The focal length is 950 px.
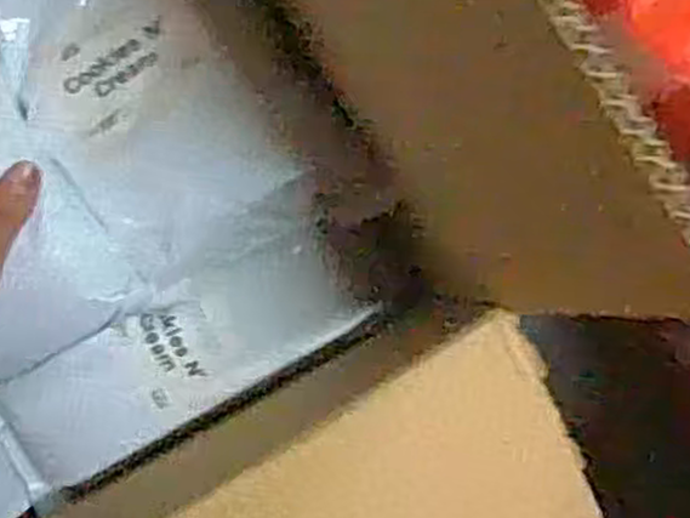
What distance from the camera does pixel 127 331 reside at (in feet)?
1.681

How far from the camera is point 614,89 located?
0.242 m

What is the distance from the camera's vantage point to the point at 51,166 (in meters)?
0.485

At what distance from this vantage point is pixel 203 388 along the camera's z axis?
525mm

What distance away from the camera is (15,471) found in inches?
21.21

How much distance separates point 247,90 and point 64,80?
0.320ft

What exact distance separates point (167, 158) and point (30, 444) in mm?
197

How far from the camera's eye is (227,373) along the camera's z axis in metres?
0.524

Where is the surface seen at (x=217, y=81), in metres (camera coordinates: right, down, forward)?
(-0.070, -0.091, 0.492)

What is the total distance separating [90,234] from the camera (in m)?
0.487

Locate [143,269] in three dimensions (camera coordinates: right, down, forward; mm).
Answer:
(-108, 6, 487)

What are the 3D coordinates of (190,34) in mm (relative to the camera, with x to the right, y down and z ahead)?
(-84, -116, 493)

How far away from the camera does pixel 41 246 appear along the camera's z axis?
47.8 cm

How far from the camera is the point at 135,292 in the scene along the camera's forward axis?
1.590 ft
